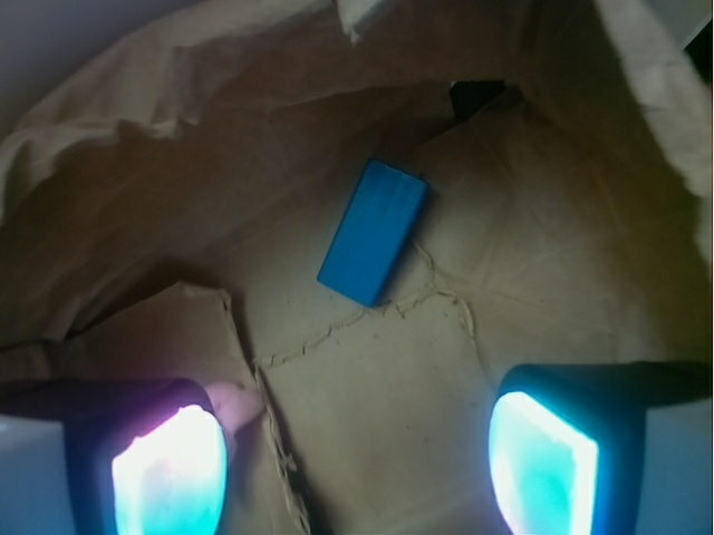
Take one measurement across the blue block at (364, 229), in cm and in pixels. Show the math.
Physical size ≈ 3.3 cm
Edges: (341, 219), (403, 247)
Size in the image = √((403 - 341)² + (247 - 219)²) = 68 px
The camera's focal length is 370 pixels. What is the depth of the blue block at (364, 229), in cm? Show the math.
Distance from the camera = focal length × physical size / size in the image = 370 × 3.3 / 68 = 18.0 cm
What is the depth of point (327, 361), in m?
0.18
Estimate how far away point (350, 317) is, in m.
0.19
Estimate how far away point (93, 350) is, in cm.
19.3
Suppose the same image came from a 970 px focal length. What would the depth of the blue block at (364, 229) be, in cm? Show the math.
Distance from the camera = focal length × physical size / size in the image = 970 × 3.3 / 68 = 47.1 cm
